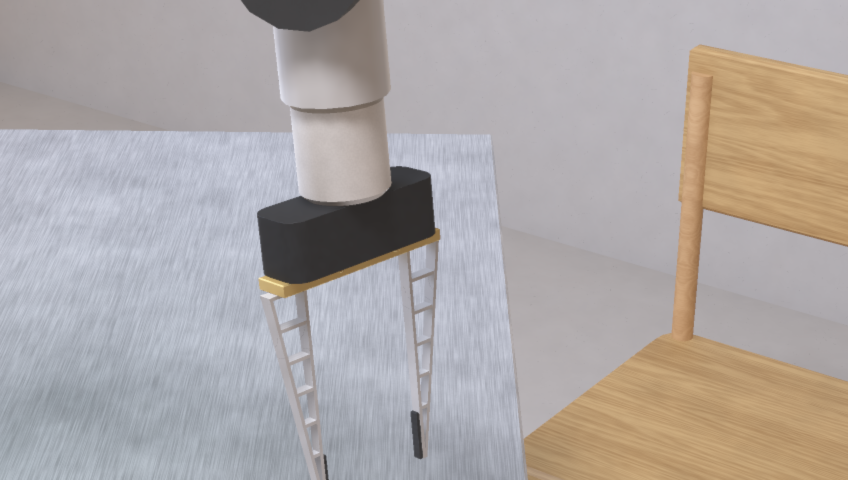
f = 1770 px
**Question:** i need the depth for point (394, 147)
**Answer:** 1.55 m

**Question:** Say the depth of point (270, 384).
**Answer:** 1.16 m

**Question:** how much farther is point (686, 391) compared to point (301, 250)
**Answer:** 1.39 m

**Question:** Camera distance of point (460, 286)?
**Answer:** 1.29 m

**Question:** How much distance separates the camera from point (451, 105)?
**Answer:** 3.75 m

**Question:** Straight-line distance, point (460, 286) to point (451, 105)?
**Answer:** 2.48 m

**Question:** In the actual world, point (270, 384) is how far from point (421, 440)?
**Answer:** 0.30 m

**Question:** What's the z-distance of point (421, 440) from the camera?
**Answer:** 0.87 m

